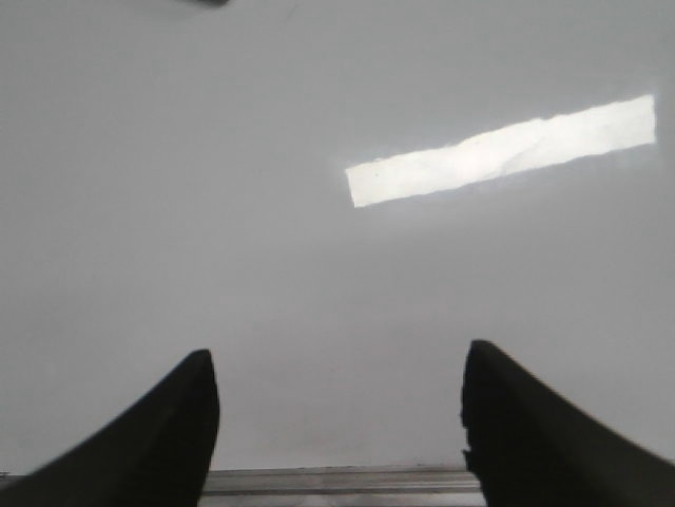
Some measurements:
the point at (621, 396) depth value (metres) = 0.24
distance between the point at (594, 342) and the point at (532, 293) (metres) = 0.04
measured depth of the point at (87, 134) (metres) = 0.36
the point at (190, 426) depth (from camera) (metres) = 0.10
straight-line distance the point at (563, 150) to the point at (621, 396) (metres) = 0.13
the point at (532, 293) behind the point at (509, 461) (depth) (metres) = 0.17
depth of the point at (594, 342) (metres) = 0.25
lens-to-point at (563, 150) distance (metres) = 0.28
